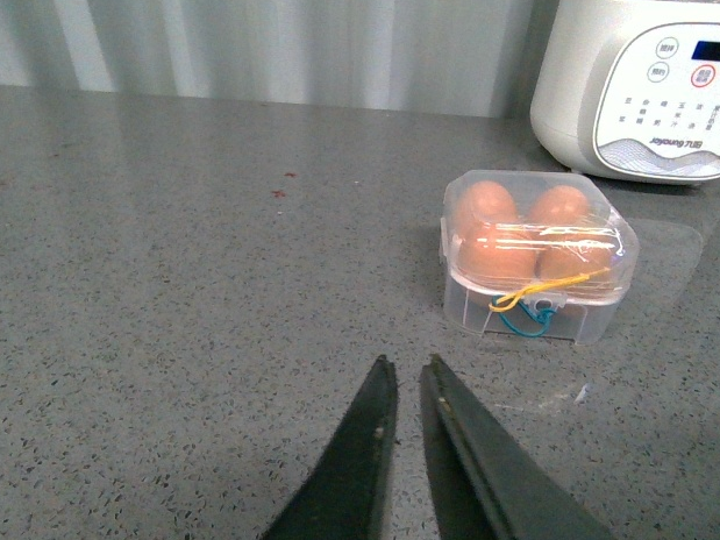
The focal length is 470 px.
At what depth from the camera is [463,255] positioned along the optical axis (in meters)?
0.262

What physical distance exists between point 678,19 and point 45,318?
512 millimetres

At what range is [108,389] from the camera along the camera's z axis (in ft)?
0.720

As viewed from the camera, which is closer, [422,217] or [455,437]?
[455,437]

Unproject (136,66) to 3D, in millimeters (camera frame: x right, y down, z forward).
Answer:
(-341, -310, 707)

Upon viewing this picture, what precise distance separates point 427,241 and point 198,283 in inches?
6.63

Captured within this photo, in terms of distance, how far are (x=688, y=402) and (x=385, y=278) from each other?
0.587 ft

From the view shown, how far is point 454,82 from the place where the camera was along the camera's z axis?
0.686 meters

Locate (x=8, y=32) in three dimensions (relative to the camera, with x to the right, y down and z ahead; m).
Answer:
(-0.525, -0.356, 0.694)

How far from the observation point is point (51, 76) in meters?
0.723

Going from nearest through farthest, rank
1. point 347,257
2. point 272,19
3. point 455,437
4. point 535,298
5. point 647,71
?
point 455,437 → point 535,298 → point 347,257 → point 647,71 → point 272,19

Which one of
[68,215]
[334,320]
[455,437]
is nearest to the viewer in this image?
[455,437]

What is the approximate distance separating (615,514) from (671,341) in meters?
0.134

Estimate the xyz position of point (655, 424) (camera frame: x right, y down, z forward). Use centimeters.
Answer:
(14.1, 7.3, 21.8)

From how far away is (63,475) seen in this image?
18.3 cm

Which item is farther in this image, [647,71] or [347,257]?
[647,71]

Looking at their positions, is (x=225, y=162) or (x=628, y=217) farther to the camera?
(x=225, y=162)

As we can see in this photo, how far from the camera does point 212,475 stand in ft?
0.607

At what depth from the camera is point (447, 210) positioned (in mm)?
292

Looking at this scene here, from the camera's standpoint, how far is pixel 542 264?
24.8cm

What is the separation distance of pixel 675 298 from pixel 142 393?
331mm

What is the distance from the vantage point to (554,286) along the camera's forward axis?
239 millimetres

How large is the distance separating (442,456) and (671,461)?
0.581 feet
